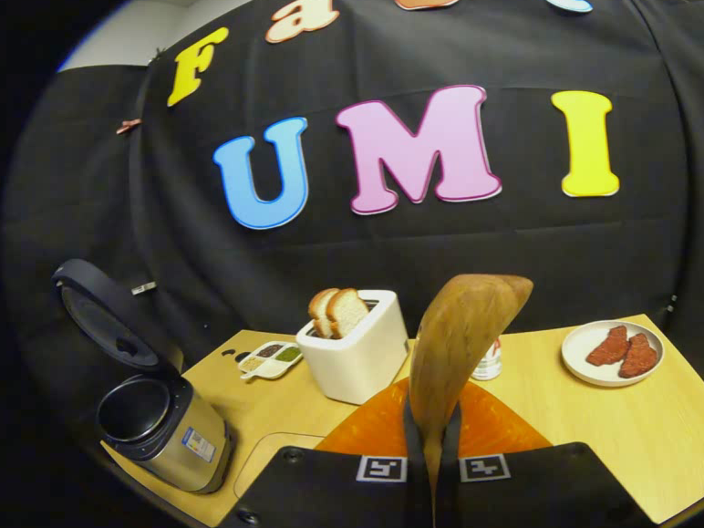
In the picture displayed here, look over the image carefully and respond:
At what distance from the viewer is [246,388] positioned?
22.88 inches

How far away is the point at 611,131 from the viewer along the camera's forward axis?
1.357ft

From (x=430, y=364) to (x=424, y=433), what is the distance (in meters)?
0.032

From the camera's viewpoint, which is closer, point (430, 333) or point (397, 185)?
point (430, 333)

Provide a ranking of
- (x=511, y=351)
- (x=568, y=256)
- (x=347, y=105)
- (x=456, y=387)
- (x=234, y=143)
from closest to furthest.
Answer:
1. (x=456, y=387)
2. (x=511, y=351)
3. (x=568, y=256)
4. (x=347, y=105)
5. (x=234, y=143)

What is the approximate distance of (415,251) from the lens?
68.7 cm

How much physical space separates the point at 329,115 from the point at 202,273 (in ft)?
2.280

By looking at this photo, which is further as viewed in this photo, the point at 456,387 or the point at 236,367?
the point at 236,367

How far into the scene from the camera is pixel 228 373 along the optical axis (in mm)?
654

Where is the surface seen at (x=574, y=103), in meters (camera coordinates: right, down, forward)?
(0.488, -0.435, 0.432)

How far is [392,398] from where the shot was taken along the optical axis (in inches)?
4.43

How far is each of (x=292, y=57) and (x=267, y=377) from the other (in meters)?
0.928

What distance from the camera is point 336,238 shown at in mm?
745

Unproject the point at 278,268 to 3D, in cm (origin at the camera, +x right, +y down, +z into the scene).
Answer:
(-21.6, 1.7, 83.4)

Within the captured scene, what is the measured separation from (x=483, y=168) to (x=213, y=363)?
2.956 feet

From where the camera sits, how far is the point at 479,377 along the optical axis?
0.440 metres

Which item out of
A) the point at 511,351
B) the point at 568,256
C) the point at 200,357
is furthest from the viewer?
the point at 200,357

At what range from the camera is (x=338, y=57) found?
589 millimetres

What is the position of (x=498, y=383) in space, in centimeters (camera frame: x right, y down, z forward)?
(23.7, 24.2, 42.0)

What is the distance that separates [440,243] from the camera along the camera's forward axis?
660mm

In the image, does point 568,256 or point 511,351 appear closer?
point 511,351

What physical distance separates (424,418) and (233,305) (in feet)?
3.127

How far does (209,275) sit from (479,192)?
34.47 inches
